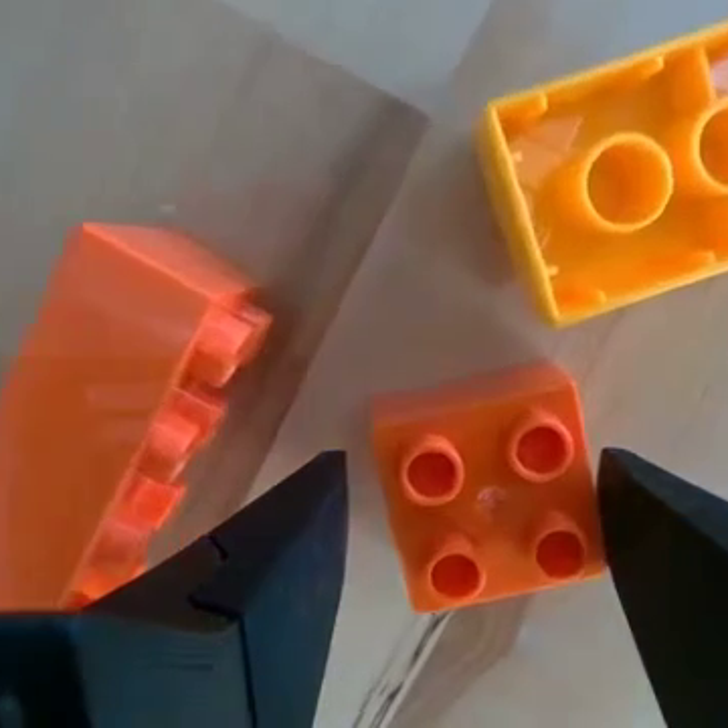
Operator: To set a cup down right next to the small square orange block at <490, 504>, which side of the image should it go on, left or right?
Robot: right
Operator: Which of the long orange block at <92, 423> or the small square orange block at <490, 504> would a right-to-left scan of the image pass over first?
Robot: the small square orange block
